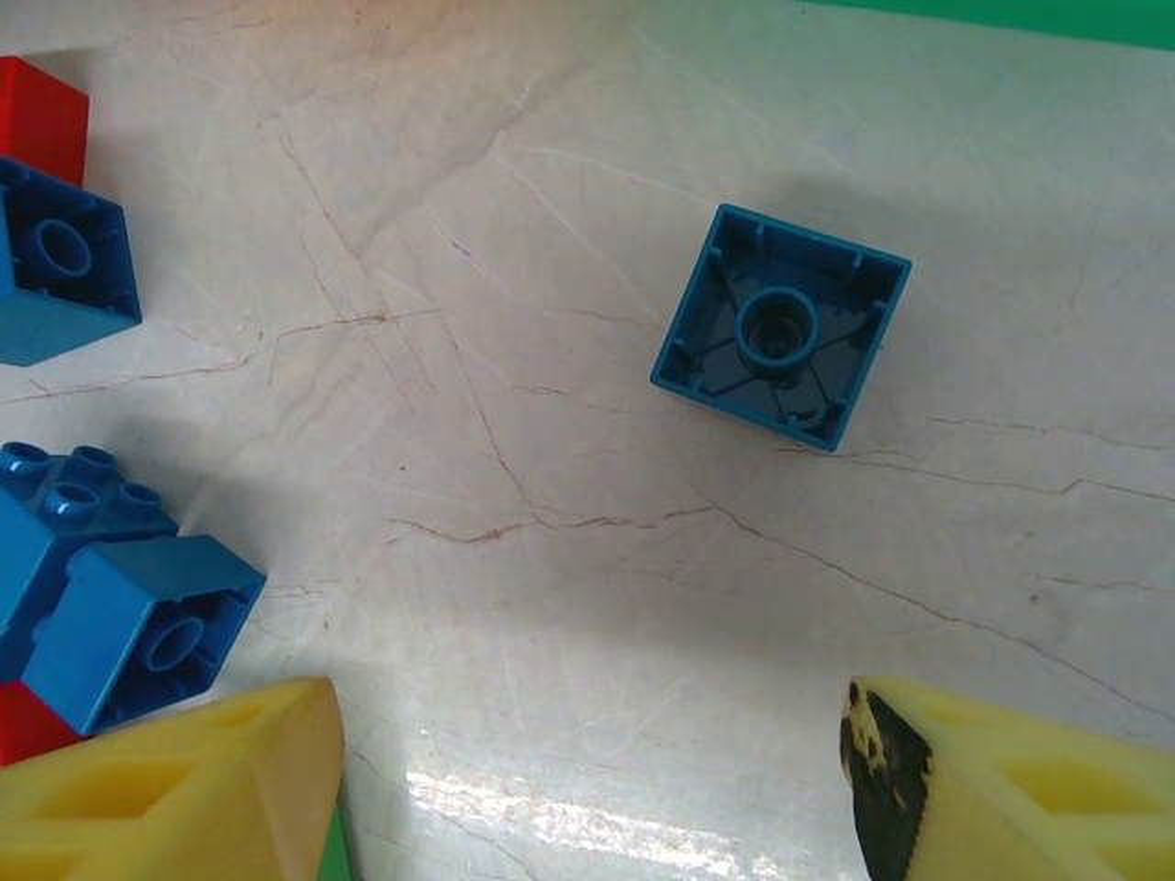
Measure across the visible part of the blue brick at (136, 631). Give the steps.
Physical size ≈ 3.7 cm
Opposite edges: (64, 595), (217, 671)
Apparent size = √((217 - 64)² + (671 - 595)²) = 171 px
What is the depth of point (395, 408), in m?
0.157
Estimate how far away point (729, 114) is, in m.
0.141
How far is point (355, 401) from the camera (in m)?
0.159
